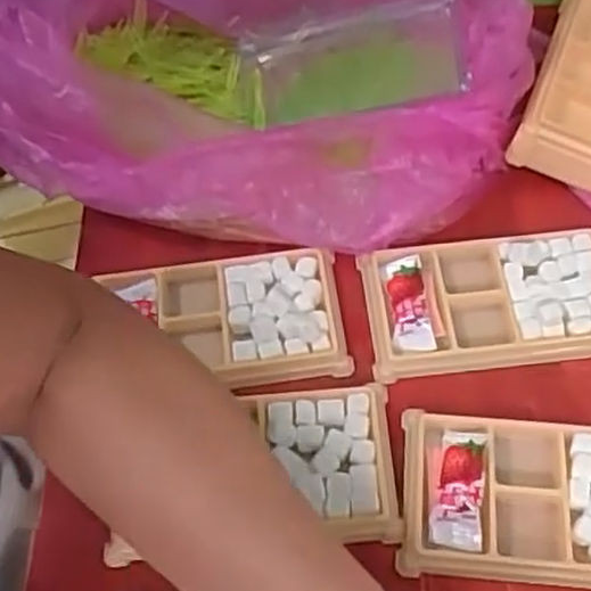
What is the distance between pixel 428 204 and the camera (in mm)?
439

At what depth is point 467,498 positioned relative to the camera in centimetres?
37.3

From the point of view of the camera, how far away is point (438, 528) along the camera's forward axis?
1.231 ft

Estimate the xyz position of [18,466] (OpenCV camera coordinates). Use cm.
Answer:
(-17.9, 11.0, 53.2)

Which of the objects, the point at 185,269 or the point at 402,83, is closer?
the point at 185,269

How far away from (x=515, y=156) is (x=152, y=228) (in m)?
0.219

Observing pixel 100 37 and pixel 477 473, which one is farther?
pixel 100 37

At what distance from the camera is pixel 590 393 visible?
418 mm

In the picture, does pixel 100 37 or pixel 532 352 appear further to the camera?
pixel 100 37

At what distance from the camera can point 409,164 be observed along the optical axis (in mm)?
438

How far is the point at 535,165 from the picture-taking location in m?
0.475

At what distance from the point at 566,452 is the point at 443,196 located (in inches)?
5.82

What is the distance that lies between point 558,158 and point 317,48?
172 mm

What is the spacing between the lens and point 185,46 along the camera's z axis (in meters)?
0.538

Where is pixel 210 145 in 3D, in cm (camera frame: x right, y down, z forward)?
(-4.7, -8.5, 45.1)

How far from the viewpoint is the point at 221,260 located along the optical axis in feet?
1.506

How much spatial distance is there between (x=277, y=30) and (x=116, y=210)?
0.162 meters

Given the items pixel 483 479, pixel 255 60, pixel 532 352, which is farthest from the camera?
pixel 255 60

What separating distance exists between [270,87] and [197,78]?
48 millimetres

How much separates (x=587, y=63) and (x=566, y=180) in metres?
0.077

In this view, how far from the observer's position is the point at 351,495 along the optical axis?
1.256ft

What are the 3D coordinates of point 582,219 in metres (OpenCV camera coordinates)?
(0.169, -0.045, 0.466)

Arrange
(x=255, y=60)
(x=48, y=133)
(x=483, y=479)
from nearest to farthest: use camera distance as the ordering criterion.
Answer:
1. (x=483, y=479)
2. (x=48, y=133)
3. (x=255, y=60)
